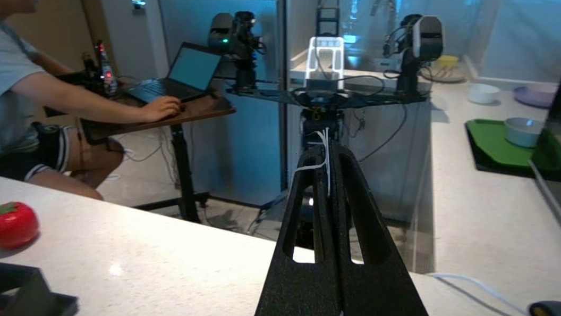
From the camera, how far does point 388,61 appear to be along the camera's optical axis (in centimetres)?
176.1

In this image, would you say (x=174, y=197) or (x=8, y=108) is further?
(x=174, y=197)

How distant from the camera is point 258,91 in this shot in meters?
1.39

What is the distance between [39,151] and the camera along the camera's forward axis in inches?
52.28

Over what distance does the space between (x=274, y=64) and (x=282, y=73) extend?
0.06 meters

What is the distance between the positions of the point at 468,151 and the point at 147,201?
5.938 ft

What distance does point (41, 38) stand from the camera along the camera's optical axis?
8.557 feet

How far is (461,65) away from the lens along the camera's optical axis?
1571 mm

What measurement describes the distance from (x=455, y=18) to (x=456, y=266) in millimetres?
1606

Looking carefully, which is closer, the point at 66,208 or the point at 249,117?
the point at 66,208

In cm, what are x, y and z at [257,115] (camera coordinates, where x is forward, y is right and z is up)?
(172.9, -11.1, 21.3)

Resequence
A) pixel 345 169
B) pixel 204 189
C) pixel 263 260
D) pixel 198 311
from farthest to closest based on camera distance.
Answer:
pixel 204 189
pixel 263 260
pixel 198 311
pixel 345 169

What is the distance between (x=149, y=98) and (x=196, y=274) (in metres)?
1.07

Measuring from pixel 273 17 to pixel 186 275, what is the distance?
1.28 meters

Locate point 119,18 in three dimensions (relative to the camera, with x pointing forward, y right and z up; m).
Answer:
(3.509, -1.596, 1.378)

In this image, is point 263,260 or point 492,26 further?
point 492,26

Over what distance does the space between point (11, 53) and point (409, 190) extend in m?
1.62

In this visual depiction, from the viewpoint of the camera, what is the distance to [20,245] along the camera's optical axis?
1.998 feet

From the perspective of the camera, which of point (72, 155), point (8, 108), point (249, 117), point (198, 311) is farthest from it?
point (249, 117)

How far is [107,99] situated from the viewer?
3.825ft

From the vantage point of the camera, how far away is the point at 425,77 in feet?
4.74

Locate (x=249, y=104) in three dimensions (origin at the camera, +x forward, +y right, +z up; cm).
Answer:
(171.9, -15.0, 26.7)

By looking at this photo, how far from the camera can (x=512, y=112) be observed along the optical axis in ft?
3.60
